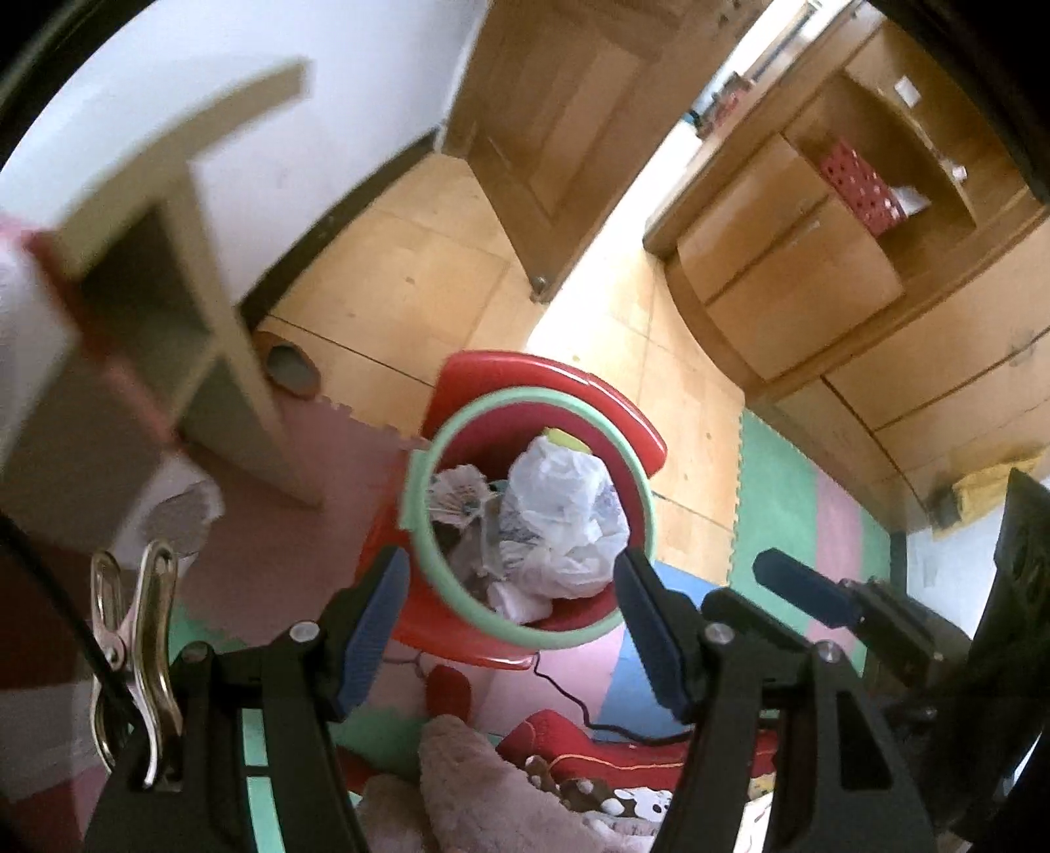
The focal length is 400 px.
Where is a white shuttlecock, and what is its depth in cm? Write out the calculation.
Position in the image: (457, 493)
Edge pixels: (443, 522), (472, 465)
Size in the image = √((472 − 443)² + (522 − 465)²) = 64 px
Real size ≈ 6.3 cm
Depth = focal length × real size ÷ size in the image = 400 × 6.3 ÷ 64 = 39.4 cm
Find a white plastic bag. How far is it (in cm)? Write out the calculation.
Position in the image: (563, 522)
Edge pixels: (535, 594), (588, 454)
Size in the image = √((588 − 535)² + (594 − 454)²) = 150 px
Real size ≈ 15.4 cm
Depth = focal length × real size ÷ size in the image = 400 × 15.4 ÷ 150 = 41.1 cm
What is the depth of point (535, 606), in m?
0.403
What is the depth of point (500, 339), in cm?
100.8
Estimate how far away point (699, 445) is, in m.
1.119
